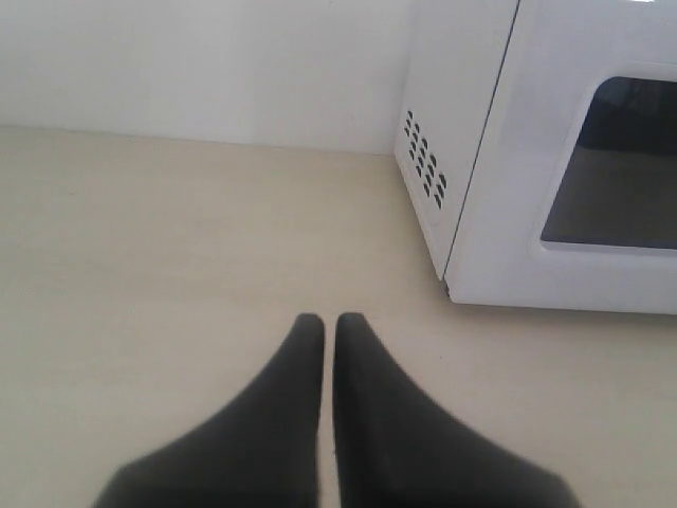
Q: Depth of the point at column 619, row 148 from the viewer?
[A] 59.2 cm [B] 107.6 cm [C] 18.0 cm [D] 32.6 cm
A: [D] 32.6 cm
Q: Depth of the point at column 19, row 209 from the viewer?
[A] 29.9 cm [B] 19.4 cm [C] 45.9 cm [D] 70.6 cm
A: [C] 45.9 cm
Q: Depth of the point at column 72, row 460 from the viewer?
[A] 111.7 cm [B] 26.4 cm [C] 69.1 cm [D] 42.7 cm
A: [B] 26.4 cm
Q: Depth of the point at column 275, row 398 from the viewer?
[A] 1.8 cm [B] 7.9 cm [C] 3.7 cm [D] 16.6 cm
A: [B] 7.9 cm
Q: Depth of the point at column 151, row 406 from the viewer?
[A] 15.8 cm [B] 29.7 cm
A: [B] 29.7 cm
Q: Depth of the point at column 208, row 350 from the viewer?
[A] 33.8 cm [B] 55.4 cm
A: [A] 33.8 cm
Q: What is the depth value of the point at column 589, row 296?
[A] 38.7 cm [B] 24.6 cm
A: [A] 38.7 cm
Q: What's the as-the-crow-flies distance from the point at column 19, row 209 to the point at column 208, row 350?
[A] 24.8 cm [B] 11.5 cm
A: [A] 24.8 cm
